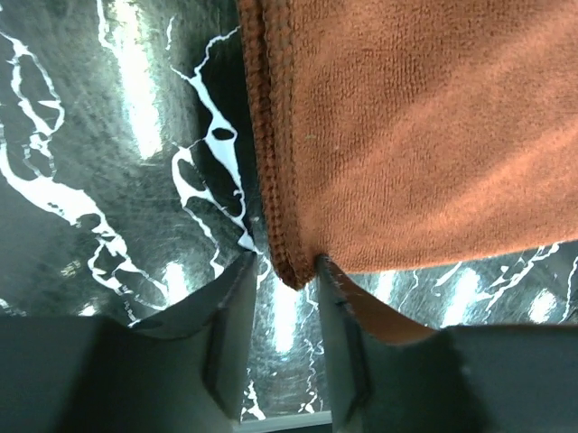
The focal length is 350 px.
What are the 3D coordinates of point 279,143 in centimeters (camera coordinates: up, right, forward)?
(2.7, -0.4, 12.3)

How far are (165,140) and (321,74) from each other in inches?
2.23

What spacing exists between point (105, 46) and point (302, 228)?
0.089 meters

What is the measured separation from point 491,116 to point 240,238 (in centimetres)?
11.2

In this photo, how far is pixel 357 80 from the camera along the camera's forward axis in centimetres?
11.9

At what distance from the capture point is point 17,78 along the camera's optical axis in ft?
0.335

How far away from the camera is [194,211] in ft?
0.448

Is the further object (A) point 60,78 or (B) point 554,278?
(B) point 554,278

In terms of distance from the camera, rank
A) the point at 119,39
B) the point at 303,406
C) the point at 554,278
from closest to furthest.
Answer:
the point at 119,39
the point at 554,278
the point at 303,406

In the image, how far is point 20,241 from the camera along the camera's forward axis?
0.132 meters

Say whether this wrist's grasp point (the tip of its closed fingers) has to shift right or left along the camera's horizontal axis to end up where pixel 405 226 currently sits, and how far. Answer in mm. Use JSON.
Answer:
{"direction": "right", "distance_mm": 54}

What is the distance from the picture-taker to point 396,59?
11.7cm

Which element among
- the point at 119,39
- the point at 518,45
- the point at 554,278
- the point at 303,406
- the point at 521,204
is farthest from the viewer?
the point at 303,406

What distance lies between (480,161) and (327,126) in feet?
0.234

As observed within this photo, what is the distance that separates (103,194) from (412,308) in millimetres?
159

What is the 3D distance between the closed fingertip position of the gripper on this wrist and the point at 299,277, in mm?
8

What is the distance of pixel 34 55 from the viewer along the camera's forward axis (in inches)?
3.93

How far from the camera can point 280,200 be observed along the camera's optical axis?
133 millimetres

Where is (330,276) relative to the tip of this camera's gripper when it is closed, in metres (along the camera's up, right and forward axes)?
(0.001, 0.015, -0.034)

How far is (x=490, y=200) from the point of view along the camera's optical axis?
16.0 cm

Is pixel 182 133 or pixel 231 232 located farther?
pixel 231 232

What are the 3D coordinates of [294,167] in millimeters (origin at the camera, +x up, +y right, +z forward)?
(19, 2, 130)

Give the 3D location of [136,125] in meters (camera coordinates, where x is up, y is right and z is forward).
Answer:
(0.031, -0.050, 0.115)

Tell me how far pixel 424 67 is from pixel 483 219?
84mm

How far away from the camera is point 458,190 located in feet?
0.505

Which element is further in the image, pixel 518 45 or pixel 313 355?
pixel 313 355

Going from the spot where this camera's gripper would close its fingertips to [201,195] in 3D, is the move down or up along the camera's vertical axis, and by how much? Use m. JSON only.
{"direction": "up", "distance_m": 0.029}
